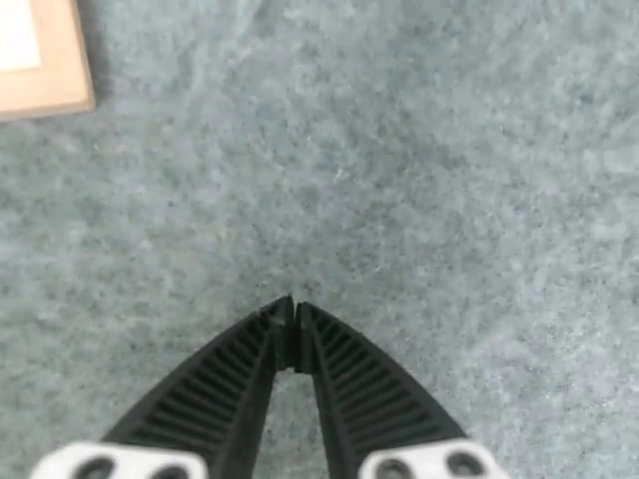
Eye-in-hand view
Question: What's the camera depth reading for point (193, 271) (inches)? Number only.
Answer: 4.9

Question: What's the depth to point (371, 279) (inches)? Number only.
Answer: 5.4

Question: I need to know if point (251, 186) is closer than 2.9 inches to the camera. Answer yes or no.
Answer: No

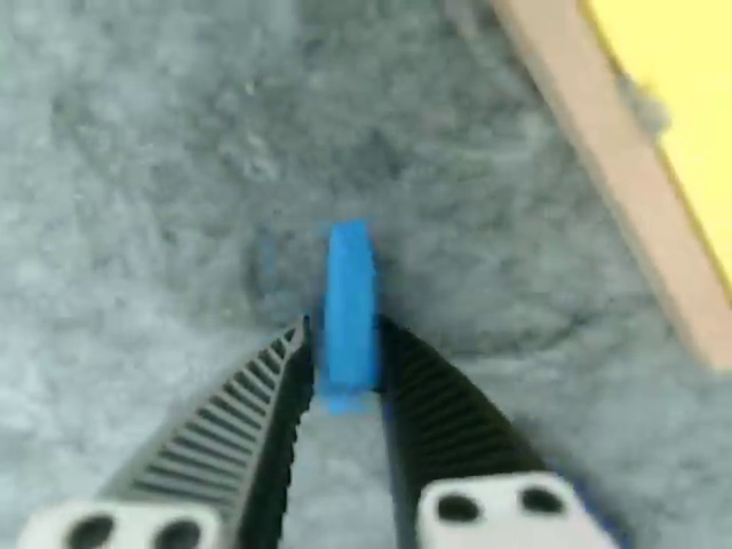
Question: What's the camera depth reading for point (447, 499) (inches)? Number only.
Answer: 2.9

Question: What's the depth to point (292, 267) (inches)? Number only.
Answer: 4.5

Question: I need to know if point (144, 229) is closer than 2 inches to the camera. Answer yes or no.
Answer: No

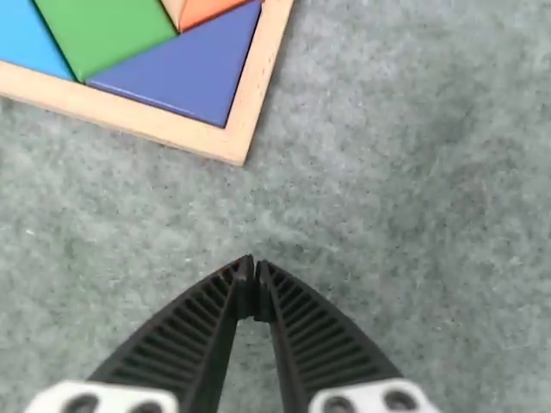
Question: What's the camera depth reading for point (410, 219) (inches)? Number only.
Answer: 5.6

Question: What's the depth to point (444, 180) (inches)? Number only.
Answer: 5.7

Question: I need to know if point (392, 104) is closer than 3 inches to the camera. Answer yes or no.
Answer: No

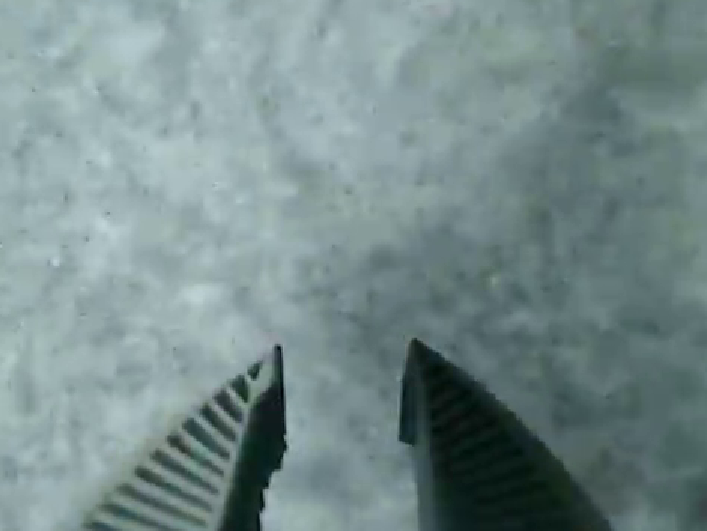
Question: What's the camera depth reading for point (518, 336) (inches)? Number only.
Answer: 5.4

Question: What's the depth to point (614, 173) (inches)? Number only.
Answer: 5.3

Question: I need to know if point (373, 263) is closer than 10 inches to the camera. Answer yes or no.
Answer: Yes

